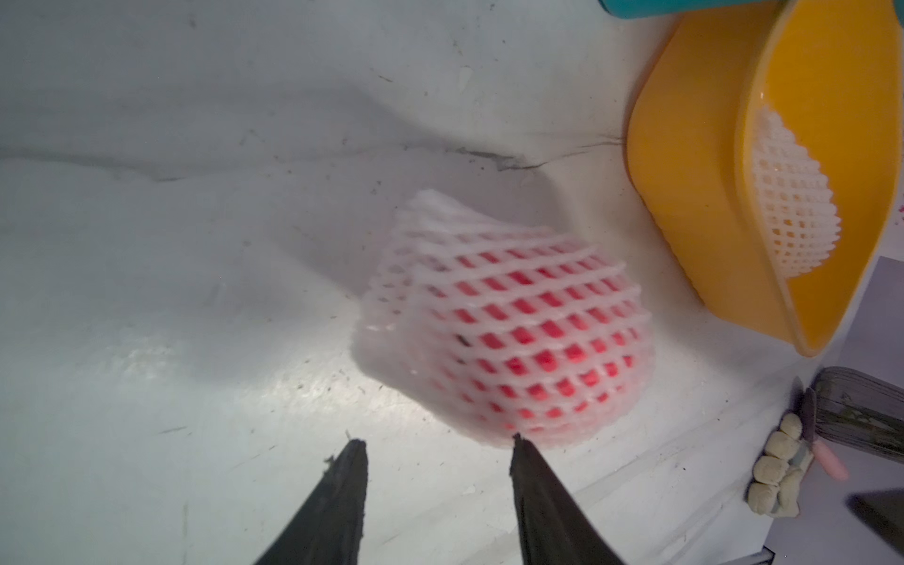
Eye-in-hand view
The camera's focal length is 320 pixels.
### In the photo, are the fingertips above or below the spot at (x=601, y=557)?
Above.

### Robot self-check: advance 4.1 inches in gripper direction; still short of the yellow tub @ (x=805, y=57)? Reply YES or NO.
YES.

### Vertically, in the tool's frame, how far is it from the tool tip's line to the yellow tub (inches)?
Up 5 inches.

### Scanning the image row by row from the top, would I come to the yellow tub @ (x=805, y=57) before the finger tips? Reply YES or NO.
YES.

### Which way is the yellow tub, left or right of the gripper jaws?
Right.

